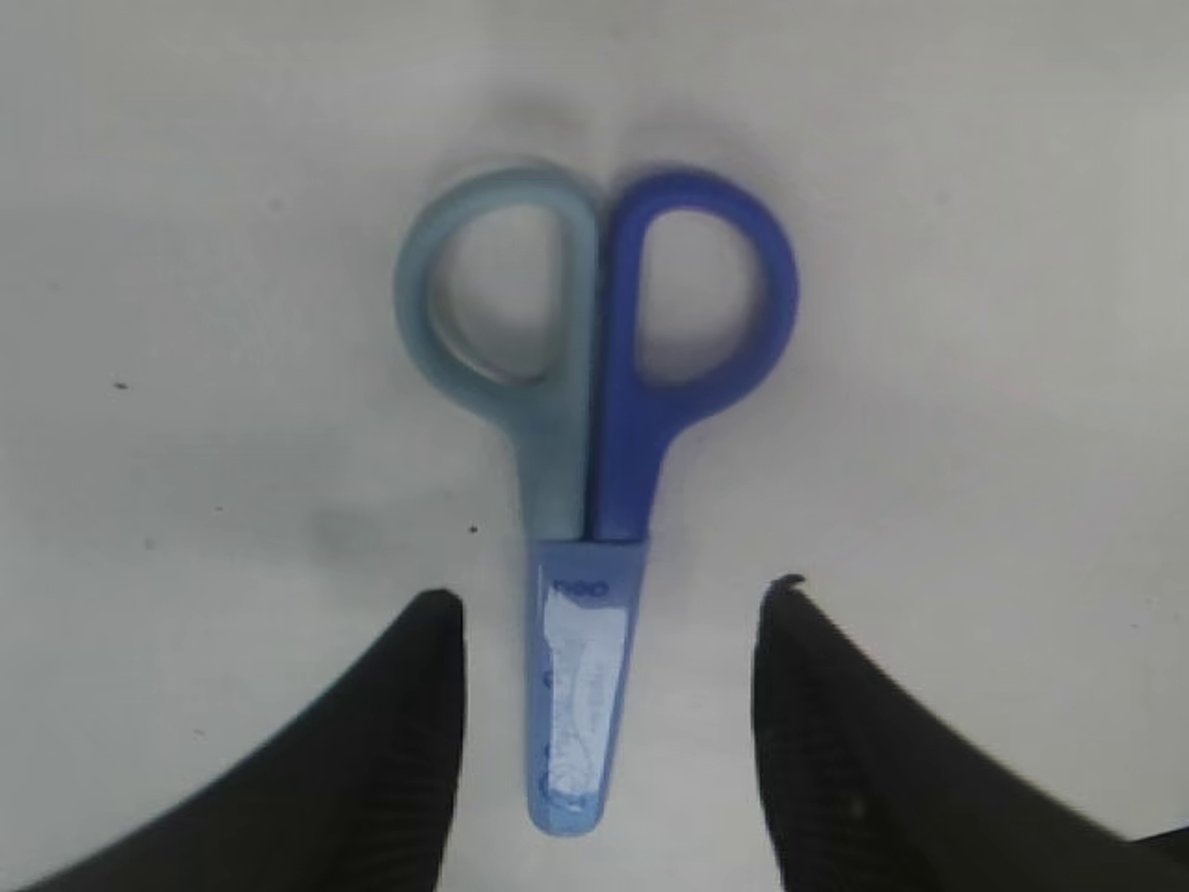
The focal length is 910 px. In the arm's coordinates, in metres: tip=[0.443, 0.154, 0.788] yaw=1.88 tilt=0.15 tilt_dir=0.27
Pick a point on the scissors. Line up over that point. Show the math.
Scissors: at (591, 426)
Spot straight below the gripper: (612, 568)
Offset right in the image ≈ -0.003 m
Offset up in the image ≈ 0.022 m
Image right, in the arm's axes = (cos(yaw), sin(yaw)) = (cos(1.88), sin(1.88)) = (-0.304, 0.953)
Image up, in the arm's axes = (-sin(yaw), cos(yaw)) = (-0.953, -0.304)
Move = offset right × image right + offset up × image up = -0.003 × (-0.304, 0.953) + 0.022 × (-0.953, -0.304) = (-0.020, -0.010) m
Goal = tip + move = (0.443, 0.154) + (-0.020, -0.010) = (0.423, 0.144) m
Length of the move = √((-0.020)² + (-0.010)²) = 0.022 m
Lined up to begin with (within 0.02 m)? 0.022 ≥ 0.02, so no
